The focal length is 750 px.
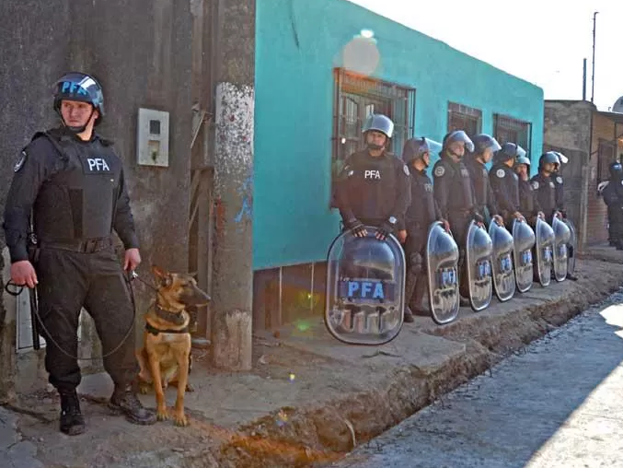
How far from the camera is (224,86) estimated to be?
5079mm

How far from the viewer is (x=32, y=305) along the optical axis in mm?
3892

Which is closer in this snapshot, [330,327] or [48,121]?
[48,121]

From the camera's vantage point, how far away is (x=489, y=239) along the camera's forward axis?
8180 millimetres

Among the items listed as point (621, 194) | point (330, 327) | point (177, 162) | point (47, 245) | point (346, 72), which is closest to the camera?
point (47, 245)

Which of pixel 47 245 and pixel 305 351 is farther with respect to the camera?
pixel 305 351

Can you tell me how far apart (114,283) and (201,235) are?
1557 mm

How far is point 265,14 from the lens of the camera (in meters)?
6.46

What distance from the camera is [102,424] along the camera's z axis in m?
3.92

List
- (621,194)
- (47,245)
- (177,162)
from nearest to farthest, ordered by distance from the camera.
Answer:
(47,245) → (177,162) → (621,194)

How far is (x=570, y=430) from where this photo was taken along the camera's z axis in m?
4.85

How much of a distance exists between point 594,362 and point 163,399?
14.3 feet

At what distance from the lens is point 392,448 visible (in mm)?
4595

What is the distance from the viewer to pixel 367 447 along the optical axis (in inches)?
182

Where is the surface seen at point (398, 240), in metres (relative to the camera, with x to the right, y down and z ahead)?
(0.77, 0.06, 6.67)

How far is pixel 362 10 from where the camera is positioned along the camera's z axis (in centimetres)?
804

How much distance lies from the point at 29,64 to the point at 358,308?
3292mm

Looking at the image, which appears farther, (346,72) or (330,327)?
(346,72)

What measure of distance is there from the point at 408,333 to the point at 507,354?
1168 mm

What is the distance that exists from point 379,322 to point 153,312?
8.95 ft

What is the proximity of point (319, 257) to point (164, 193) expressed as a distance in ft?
8.73

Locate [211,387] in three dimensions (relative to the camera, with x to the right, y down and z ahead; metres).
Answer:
(-0.64, 0.97, 4.81)

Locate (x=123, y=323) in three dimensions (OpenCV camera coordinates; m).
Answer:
(-1.00, 0.48, 4.02)
